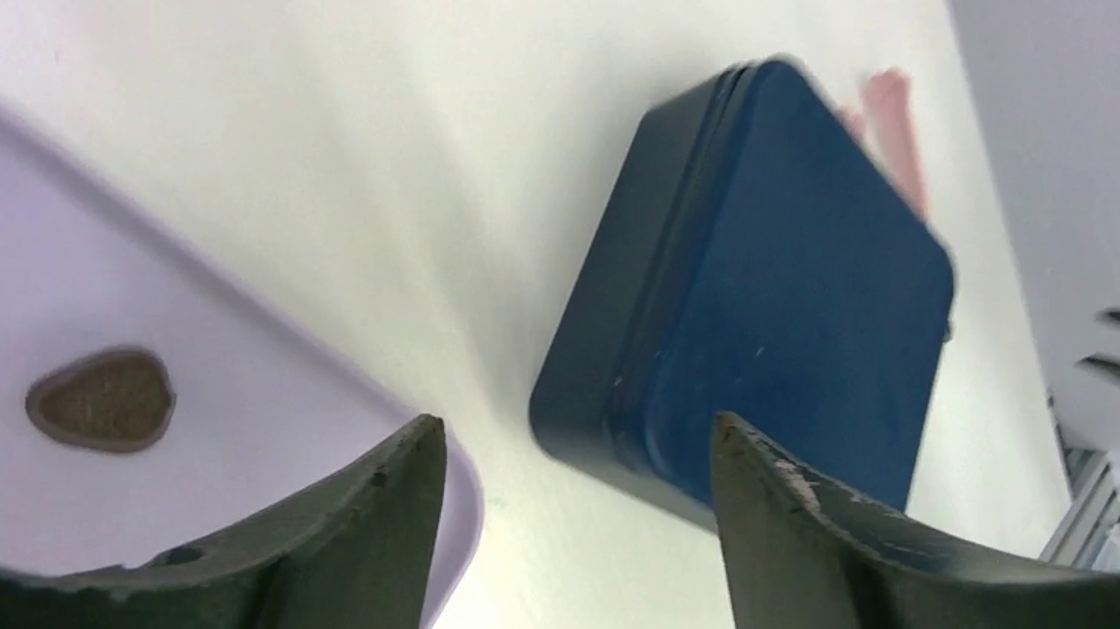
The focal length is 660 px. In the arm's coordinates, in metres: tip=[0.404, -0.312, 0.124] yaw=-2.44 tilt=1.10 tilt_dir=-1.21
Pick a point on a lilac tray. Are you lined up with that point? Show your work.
Lilac tray: at (67, 281)
Spot straight below the gripper: (412, 425)
Offset right in the image ~ -0.104 m
Offset up in the image ~ 0.042 m
Image right, in the arm's axes = (cos(yaw), sin(yaw)) = (cos(-2.44), sin(-2.44)) = (-0.764, -0.645)
Image up, in the arm's axes = (-sin(yaw), cos(yaw)) = (0.645, -0.764)
Move = offset right * image right + offset up * image up = -0.104 * (-0.764, -0.645) + 0.042 * (0.645, -0.764) = (0.107, 0.035) m
New position = tip + move = (0.404, -0.312) + (0.107, 0.035) = (0.511, -0.277) m
Distance to move = sqrt(0.107**2 + 0.035**2) = 0.113 m
Lined up (within 0.02 m)? 0.113 >= 0.02, so no
